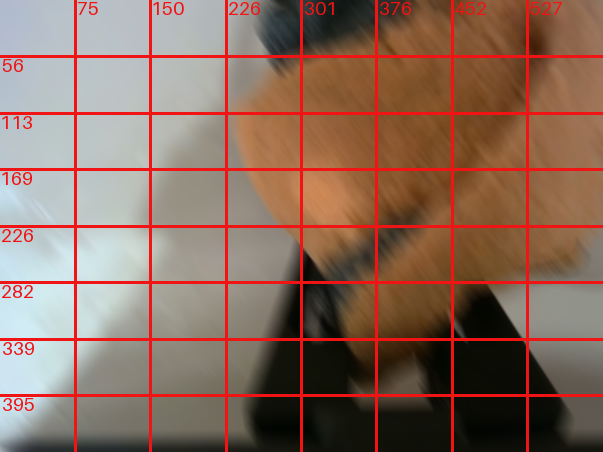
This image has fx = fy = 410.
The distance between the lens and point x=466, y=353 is 75 mm.
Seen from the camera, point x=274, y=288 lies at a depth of 154 mm.
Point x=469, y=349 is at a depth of 76 mm.
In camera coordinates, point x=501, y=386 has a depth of 69 mm.
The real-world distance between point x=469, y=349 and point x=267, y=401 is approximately 39 mm.
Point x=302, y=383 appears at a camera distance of 74 mm.
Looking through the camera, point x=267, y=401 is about 71 mm away.
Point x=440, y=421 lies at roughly 59 mm from the camera.
